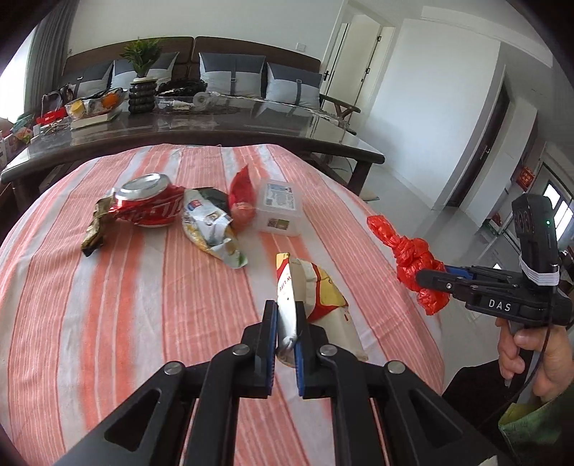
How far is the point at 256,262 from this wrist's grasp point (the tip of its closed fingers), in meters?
0.108

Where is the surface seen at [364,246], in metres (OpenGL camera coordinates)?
(0.115, 0.001, -0.294)

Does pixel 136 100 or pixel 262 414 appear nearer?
pixel 262 414

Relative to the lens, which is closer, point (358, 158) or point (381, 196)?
point (358, 158)

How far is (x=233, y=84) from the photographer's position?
1434 mm

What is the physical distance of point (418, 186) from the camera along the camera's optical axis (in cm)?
205.1

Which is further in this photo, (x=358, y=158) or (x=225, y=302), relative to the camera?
(x=358, y=158)

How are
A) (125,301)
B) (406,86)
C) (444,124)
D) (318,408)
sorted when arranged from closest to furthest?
(318,408), (125,301), (444,124), (406,86)

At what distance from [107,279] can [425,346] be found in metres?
0.349

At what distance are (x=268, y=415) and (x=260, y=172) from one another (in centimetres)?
37.4

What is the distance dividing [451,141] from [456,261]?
1.255 metres

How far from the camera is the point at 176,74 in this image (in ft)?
4.145

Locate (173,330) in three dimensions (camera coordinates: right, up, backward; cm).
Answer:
(-9.0, -6.8, -15.5)

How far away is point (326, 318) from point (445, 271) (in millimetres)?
159

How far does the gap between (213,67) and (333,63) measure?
2.230 m

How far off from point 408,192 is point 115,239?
2.482 m

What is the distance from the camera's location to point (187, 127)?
0.446m

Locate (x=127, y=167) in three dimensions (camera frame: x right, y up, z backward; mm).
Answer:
(-283, 146, -309)

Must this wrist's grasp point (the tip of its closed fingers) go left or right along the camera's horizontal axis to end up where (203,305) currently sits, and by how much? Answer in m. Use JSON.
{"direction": "left", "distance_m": 0.070}

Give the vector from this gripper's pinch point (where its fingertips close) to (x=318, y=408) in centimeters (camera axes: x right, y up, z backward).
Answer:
(2.8, -9.1, -0.6)

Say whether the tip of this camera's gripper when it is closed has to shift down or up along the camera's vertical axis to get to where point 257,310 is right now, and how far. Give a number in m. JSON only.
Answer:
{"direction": "down", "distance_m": 0.022}

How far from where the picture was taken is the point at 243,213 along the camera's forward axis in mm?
244

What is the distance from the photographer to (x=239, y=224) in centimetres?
25.1

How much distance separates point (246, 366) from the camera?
0.228ft

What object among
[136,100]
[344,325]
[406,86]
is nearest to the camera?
[344,325]

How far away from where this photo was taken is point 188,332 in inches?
6.22

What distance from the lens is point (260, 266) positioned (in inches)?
9.07
